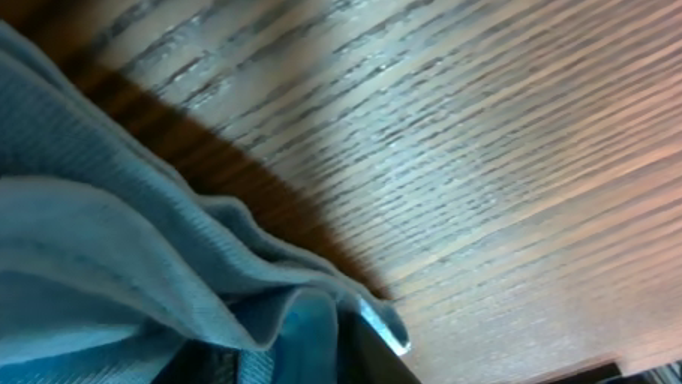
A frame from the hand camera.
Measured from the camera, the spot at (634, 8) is 2.5 inches away.
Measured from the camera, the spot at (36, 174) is 1.9 inches away.
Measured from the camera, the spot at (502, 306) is 5.8 inches away.
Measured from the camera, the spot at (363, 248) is 3.8 inches away.
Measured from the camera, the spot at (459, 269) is 4.6 inches away.
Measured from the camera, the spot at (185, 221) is 2.4 inches away.
